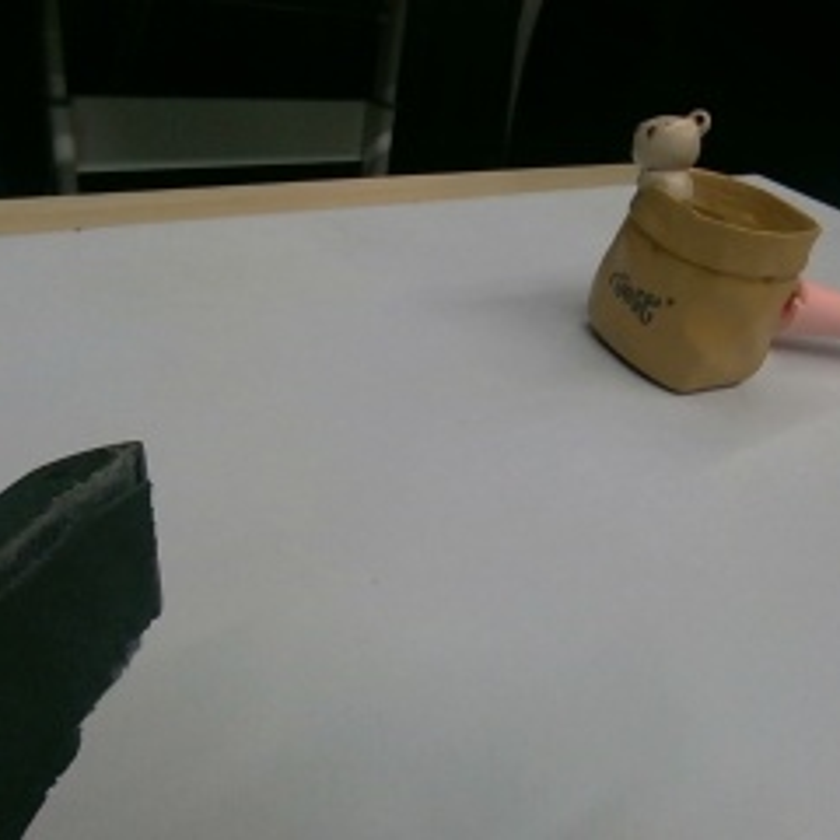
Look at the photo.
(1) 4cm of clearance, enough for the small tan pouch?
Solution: No.
